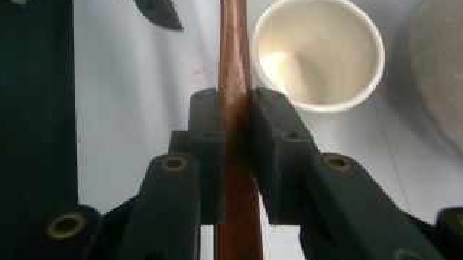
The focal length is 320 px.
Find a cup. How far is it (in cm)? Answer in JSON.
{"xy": [317, 52], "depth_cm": 19.6}
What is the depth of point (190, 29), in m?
0.230
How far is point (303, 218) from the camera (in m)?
0.074
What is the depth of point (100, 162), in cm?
20.4
